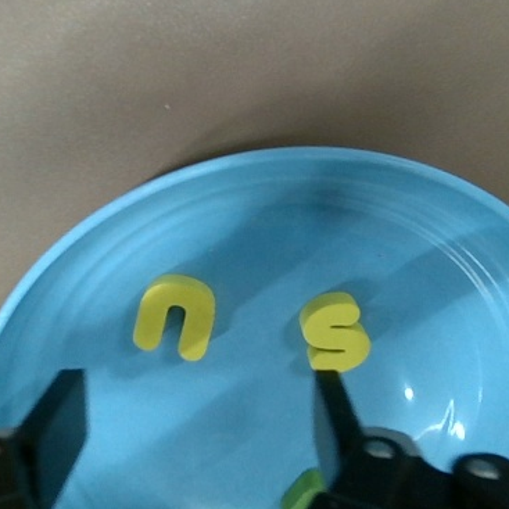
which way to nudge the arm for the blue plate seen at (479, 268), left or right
Horizontally, the blue plate seen at (479, 268) is offset from the gripper to the right.
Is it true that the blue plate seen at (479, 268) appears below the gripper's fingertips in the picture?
No.
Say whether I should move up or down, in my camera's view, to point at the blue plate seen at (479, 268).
In my own camera frame, to point at the blue plate seen at (479, 268) I have to go up.
